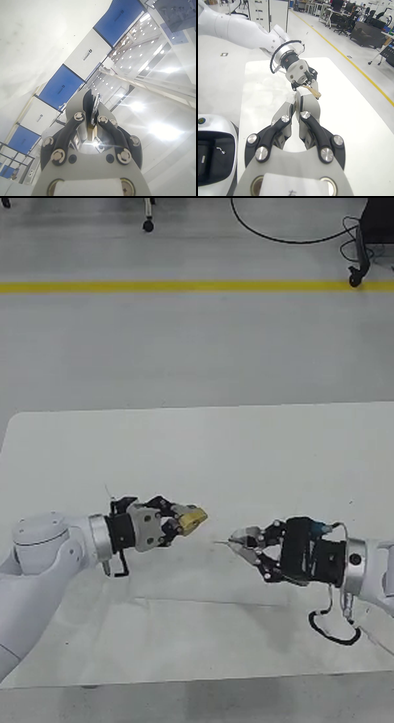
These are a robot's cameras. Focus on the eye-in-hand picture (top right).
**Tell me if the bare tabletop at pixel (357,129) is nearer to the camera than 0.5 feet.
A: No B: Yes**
A: No

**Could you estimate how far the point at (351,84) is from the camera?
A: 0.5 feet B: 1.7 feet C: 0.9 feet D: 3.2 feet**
B: 1.7 feet

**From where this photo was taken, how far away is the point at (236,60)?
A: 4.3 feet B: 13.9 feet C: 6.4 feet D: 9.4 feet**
C: 6.4 feet

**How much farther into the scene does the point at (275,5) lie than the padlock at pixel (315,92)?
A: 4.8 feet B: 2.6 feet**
A: 4.8 feet

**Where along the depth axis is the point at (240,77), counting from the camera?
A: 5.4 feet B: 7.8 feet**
A: 5.4 feet

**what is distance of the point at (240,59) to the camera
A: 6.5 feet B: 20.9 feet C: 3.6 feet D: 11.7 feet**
A: 6.5 feet

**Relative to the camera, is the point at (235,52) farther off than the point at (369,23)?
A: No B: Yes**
A: No

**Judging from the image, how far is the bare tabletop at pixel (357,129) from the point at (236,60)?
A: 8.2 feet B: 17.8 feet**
A: 8.2 feet

